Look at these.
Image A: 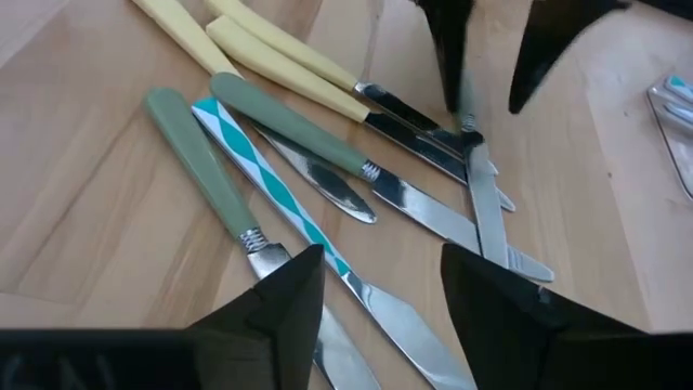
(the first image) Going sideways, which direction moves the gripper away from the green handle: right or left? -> right
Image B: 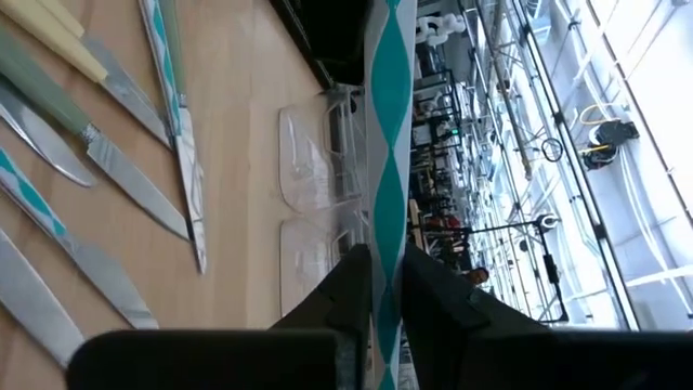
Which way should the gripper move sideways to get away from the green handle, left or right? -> right
